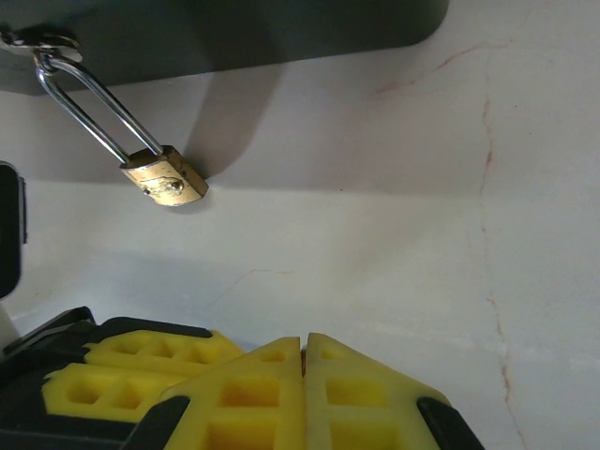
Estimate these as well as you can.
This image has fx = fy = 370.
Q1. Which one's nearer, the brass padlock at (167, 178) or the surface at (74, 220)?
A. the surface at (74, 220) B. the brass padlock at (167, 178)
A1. B.

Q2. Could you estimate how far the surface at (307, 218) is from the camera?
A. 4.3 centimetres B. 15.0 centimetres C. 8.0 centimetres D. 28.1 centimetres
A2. B.

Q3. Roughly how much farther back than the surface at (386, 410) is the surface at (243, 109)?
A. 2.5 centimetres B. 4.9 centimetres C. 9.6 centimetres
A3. C.

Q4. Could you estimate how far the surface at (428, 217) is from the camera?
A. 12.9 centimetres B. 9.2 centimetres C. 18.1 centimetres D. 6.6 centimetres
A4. A.

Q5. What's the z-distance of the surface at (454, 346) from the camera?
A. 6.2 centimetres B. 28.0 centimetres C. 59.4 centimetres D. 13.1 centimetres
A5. D.

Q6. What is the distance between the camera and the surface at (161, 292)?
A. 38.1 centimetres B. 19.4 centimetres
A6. B.

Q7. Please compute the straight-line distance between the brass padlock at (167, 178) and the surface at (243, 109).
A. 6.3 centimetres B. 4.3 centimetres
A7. B.

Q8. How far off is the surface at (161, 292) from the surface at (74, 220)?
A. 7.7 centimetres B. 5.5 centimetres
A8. A.

